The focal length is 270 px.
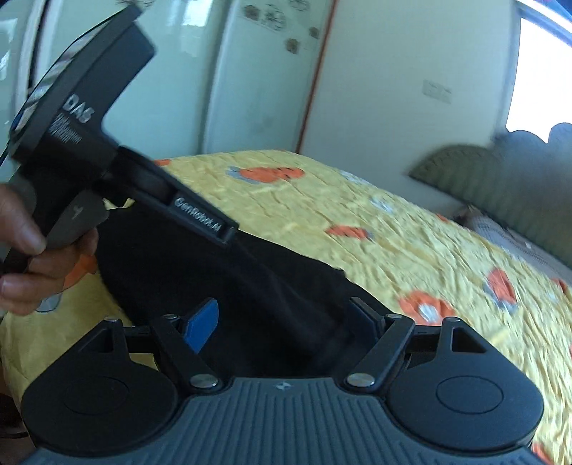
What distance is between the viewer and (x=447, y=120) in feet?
3.837

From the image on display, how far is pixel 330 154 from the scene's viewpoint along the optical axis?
5.345 feet

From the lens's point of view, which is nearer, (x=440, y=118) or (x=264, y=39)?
(x=264, y=39)

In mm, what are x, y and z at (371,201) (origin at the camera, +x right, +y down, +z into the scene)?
(229, -99, 661)

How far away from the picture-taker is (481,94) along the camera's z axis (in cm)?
100.8

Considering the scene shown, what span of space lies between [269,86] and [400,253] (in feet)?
3.782

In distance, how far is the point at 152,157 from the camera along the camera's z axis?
3.036 feet

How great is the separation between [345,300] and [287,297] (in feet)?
0.240

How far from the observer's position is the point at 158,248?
0.911 ft

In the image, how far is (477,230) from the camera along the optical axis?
0.921 m

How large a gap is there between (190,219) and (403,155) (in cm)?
151.4

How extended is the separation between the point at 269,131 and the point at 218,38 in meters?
0.629

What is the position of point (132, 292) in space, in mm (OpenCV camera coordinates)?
(-136, 48, 212)

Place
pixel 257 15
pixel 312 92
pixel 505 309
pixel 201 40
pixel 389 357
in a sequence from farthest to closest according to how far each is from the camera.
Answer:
1. pixel 312 92
2. pixel 257 15
3. pixel 201 40
4. pixel 505 309
5. pixel 389 357

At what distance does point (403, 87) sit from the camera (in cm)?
124.3

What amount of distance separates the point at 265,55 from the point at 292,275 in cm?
121.3

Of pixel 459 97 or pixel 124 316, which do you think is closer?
pixel 124 316

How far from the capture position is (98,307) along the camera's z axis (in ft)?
0.641

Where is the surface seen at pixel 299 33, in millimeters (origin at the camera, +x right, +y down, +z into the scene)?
(91, -1144, 1164)

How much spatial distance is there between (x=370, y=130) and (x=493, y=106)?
78.5 cm

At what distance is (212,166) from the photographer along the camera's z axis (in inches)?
22.86

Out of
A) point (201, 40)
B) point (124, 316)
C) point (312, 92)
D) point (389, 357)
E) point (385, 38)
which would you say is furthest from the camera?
point (312, 92)

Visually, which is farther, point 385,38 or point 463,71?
point 385,38
